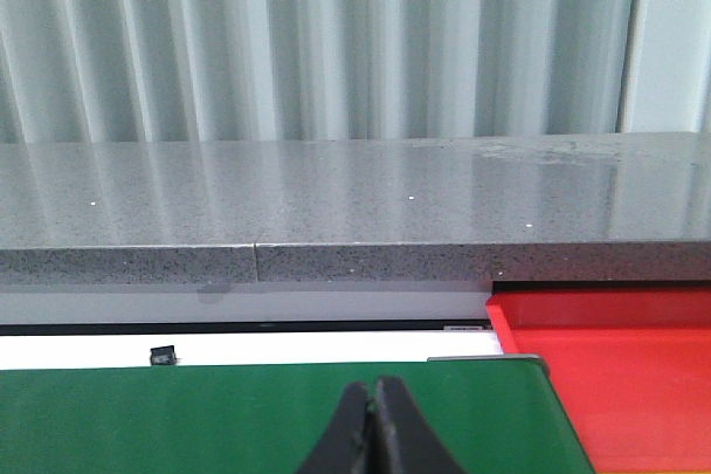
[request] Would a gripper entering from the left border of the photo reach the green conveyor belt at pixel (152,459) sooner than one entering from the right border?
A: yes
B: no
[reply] A
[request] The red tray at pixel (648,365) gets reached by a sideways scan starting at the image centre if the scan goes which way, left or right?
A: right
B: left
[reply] A
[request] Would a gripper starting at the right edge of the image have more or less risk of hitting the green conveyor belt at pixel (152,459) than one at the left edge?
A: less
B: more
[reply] A
